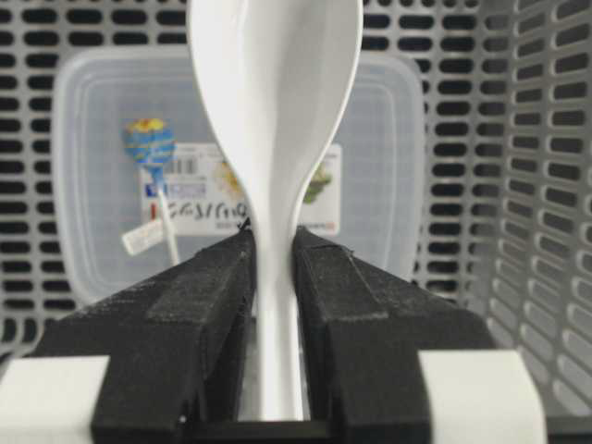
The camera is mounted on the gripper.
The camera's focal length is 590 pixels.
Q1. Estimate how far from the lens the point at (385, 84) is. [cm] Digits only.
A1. 32.7

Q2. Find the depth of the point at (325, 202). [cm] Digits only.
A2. 33.6

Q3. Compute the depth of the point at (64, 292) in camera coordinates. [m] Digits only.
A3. 0.387

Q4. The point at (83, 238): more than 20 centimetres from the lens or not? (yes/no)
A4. Yes.

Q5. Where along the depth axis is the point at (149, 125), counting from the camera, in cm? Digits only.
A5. 30.2

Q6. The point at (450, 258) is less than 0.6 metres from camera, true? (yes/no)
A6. Yes.

